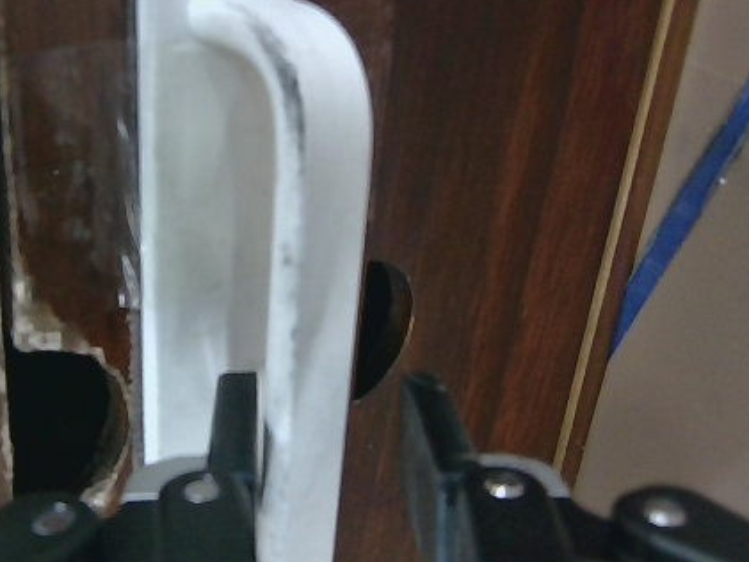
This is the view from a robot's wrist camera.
1. which way to nudge the arm for the dark-brown wooden drawer at pixel 507,54, left or right
Tell me briefly.
right
2. Report the depth value at the dark-brown wooden drawer at pixel 507,54. Give it in inches. Tell me briefly.
Roughly 7.4 inches.
